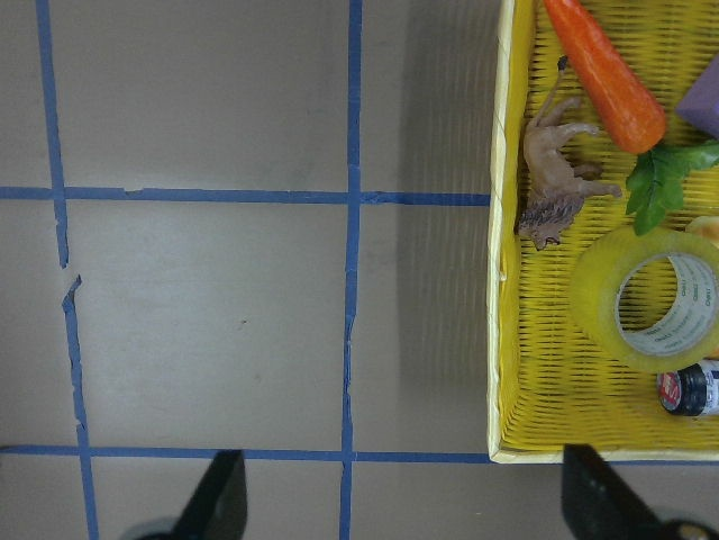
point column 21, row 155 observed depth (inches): 16.7
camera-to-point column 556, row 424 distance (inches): 16.7
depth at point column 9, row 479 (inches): 19.4
